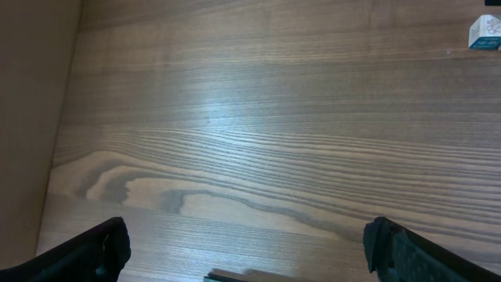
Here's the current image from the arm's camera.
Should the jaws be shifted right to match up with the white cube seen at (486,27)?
Yes.
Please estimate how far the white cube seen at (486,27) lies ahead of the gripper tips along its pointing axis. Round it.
Approx. 28 cm.
